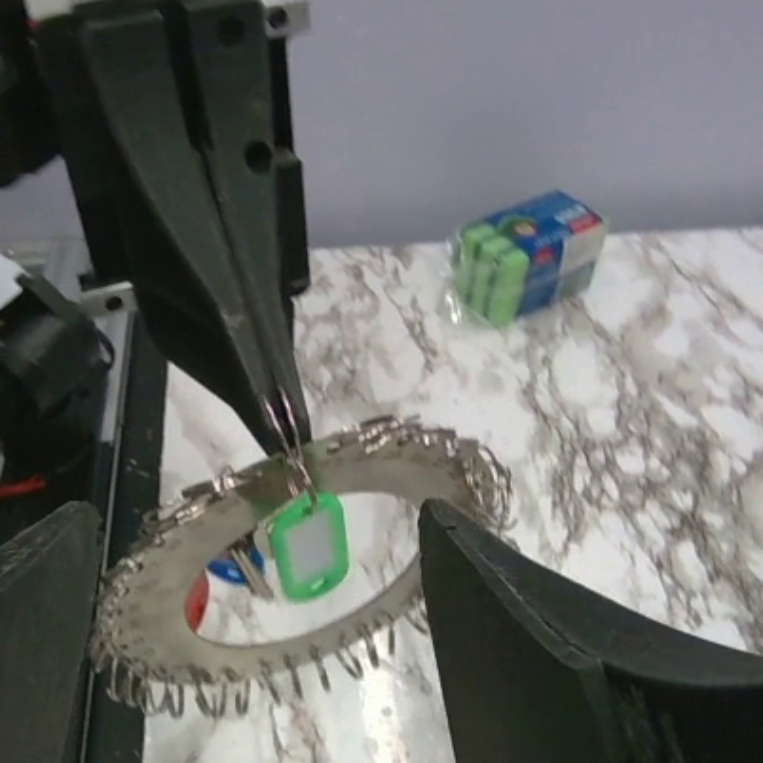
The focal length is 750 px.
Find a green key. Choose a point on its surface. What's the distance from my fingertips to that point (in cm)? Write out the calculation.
Where the fingertips would meet: at (255, 518), depth ≈ 14.9 cm
Green key: at (308, 538), depth ≈ 20.2 cm
Forward = object depth − fingertip depth = 20.2 − 14.9 = 5.3 cm
Right of the fingertips ≈ 1.2 cm
Down from the fingertips ≈ 1.2 cm
Total distance = √(forward² + right² + down²) = √(5.3² + 1.2² + 1.2²) = 5.6 cm
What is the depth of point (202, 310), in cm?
21.0
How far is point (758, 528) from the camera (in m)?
0.527
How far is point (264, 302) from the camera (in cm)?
20.3
